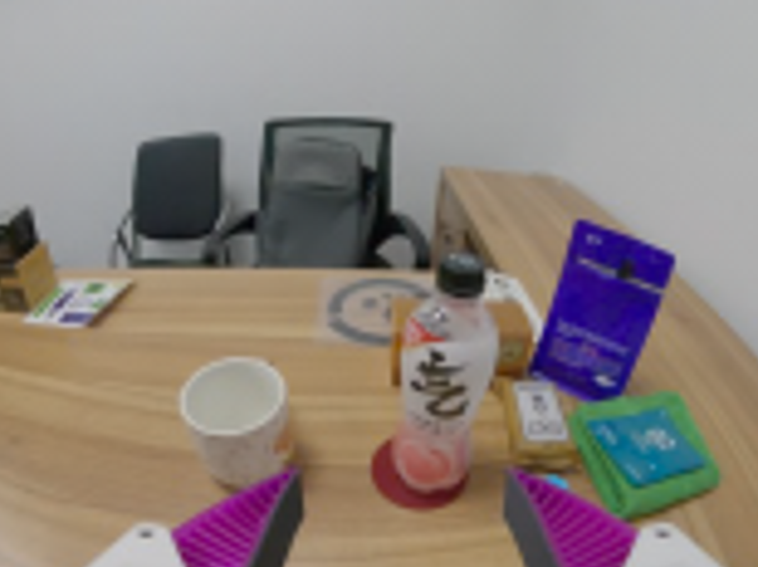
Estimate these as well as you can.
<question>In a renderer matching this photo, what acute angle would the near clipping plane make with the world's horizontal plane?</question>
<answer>61 deg</answer>
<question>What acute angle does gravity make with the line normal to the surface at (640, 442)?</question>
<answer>5 deg</answer>
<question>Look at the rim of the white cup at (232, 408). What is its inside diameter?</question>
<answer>84 mm</answer>
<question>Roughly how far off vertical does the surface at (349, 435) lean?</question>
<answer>90 deg</answer>
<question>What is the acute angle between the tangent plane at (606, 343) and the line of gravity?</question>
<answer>10 deg</answer>
